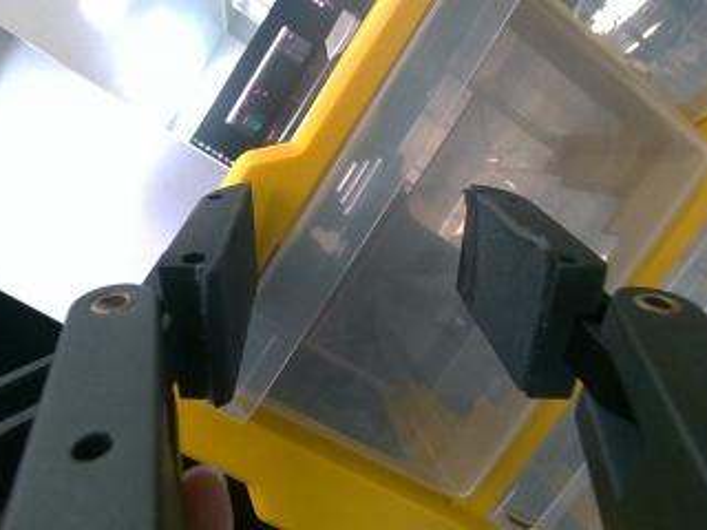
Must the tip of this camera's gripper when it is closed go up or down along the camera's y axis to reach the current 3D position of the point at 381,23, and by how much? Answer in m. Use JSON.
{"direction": "up", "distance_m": 0.046}

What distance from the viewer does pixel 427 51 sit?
10.1 centimetres

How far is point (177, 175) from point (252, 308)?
153.0 centimetres

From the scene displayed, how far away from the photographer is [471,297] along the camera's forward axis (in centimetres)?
10.8

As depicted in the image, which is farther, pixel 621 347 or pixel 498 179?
pixel 498 179

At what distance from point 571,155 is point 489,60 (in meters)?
0.03

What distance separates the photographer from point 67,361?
0.06 meters

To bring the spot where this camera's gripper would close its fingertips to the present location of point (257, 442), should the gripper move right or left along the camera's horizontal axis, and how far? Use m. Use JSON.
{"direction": "left", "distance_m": 0.022}

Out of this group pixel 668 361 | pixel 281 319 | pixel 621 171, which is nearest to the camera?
pixel 668 361

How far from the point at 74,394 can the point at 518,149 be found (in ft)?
0.33

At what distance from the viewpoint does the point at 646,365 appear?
65 mm

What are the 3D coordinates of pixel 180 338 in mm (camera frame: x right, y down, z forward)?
(-29, 12, 77)

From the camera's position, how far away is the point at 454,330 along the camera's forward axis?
119mm

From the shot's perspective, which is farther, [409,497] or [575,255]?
[409,497]

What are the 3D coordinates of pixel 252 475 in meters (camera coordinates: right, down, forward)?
(-0.025, 0.052, 0.116)

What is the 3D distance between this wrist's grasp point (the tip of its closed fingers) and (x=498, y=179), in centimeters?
3.8

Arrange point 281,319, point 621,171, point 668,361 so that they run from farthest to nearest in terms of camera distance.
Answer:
point 621,171
point 281,319
point 668,361

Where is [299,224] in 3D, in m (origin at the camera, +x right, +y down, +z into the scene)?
(-0.012, -0.009, 0.103)

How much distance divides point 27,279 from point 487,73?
5.343 ft

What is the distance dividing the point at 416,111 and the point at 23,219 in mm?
1629

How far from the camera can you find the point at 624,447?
0.235 feet

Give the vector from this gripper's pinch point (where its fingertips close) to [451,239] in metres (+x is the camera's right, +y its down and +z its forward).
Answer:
(0.024, -0.001, 0.006)

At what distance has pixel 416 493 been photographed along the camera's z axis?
13.0cm

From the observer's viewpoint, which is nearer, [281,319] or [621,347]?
[621,347]

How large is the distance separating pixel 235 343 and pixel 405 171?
2.00 inches

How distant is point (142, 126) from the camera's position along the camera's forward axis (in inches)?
58.46

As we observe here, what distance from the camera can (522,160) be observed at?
112 mm
